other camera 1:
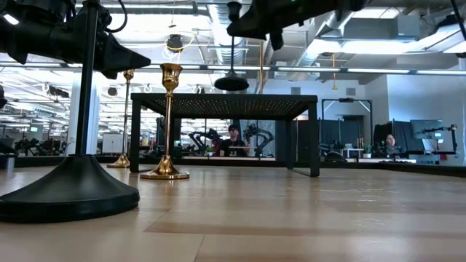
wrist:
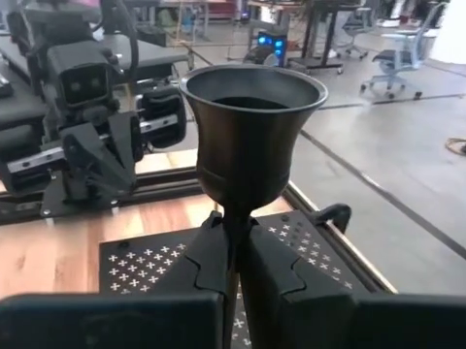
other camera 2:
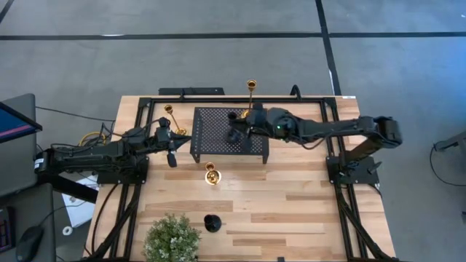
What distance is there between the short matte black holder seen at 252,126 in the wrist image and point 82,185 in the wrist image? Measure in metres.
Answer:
Around 0.50 m.
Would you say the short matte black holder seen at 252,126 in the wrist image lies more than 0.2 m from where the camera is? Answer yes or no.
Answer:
No.
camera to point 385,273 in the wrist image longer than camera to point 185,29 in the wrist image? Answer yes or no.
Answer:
No.
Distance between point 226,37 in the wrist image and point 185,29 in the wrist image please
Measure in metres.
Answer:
Around 0.70 m.
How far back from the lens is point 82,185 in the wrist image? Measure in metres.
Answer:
Around 0.50 m.
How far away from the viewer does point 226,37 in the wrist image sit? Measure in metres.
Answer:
Around 5.36 m.
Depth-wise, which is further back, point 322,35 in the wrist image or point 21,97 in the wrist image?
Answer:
Point 322,35 in the wrist image.
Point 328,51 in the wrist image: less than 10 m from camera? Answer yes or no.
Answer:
Yes.
